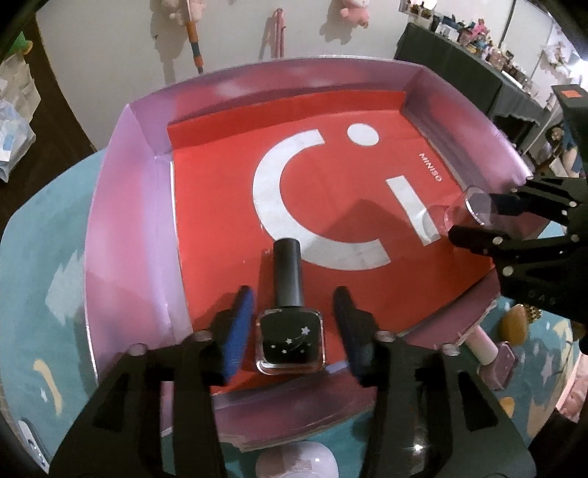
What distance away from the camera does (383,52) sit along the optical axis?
36.90 inches

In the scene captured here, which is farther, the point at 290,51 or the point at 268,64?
the point at 290,51

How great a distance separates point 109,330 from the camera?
6.6 cm

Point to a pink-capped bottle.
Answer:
(493, 353)

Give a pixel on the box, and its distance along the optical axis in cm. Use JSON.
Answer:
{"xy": [121, 205], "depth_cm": 10.6}

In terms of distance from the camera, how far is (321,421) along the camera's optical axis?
7.2cm

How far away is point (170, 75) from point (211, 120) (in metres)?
0.98

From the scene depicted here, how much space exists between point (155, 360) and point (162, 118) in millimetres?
182

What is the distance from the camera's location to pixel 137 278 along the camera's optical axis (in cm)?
10.2

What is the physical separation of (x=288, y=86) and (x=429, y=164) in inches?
6.09

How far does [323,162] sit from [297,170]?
25mm

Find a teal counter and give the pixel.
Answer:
[44, 257]

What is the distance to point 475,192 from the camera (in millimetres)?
132

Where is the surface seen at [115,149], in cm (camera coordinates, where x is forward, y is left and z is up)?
(10.6, 11.4, 5.5)

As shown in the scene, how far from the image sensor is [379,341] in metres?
0.07

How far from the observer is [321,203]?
0.17 metres

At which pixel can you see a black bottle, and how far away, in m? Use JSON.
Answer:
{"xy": [290, 331], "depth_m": 0.103}

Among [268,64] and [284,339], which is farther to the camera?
[268,64]

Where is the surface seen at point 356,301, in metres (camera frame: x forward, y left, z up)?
(0.133, -0.040, -0.041)

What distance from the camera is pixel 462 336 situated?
0.279 ft

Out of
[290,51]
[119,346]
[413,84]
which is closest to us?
[119,346]

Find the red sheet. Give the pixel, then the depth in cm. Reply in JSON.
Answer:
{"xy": [220, 191], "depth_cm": 16.6}
